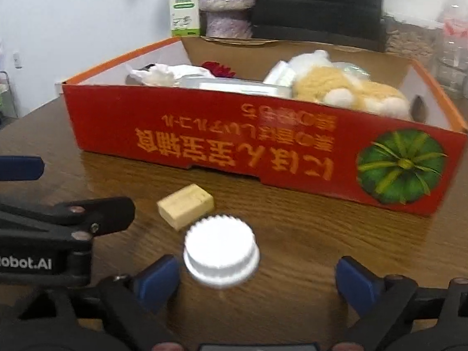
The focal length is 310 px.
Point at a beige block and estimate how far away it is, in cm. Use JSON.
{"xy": [185, 206], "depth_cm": 19.2}
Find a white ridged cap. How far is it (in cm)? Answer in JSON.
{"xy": [221, 257], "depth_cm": 15.3}
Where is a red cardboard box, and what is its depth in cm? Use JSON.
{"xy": [258, 141], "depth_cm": 20.6}
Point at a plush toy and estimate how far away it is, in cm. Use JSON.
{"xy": [345, 88], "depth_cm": 22.1}
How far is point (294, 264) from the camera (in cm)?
17.2
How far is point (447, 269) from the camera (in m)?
0.16
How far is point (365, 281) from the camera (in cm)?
10.6
